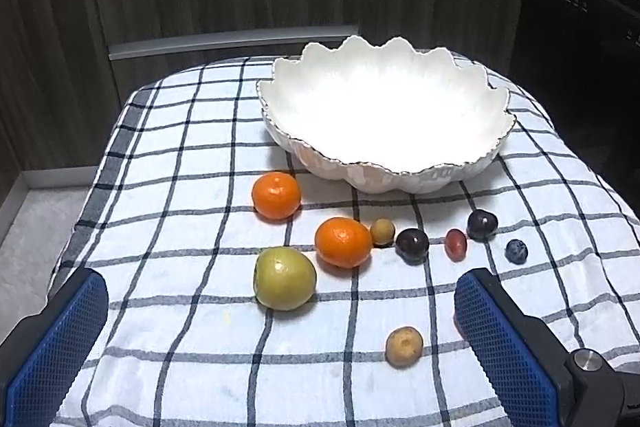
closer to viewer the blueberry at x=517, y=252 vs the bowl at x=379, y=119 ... blueberry
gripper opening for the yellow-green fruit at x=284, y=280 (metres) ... 0.044
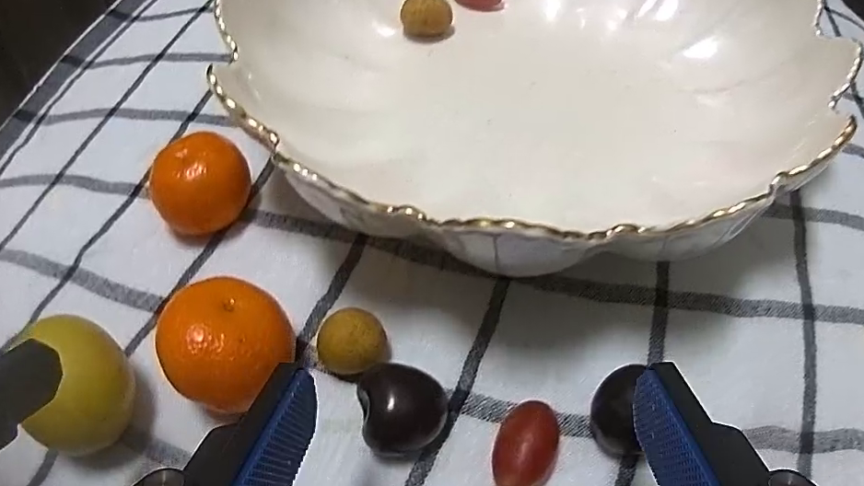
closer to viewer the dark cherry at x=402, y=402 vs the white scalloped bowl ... dark cherry
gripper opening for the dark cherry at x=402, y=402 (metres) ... 0.025
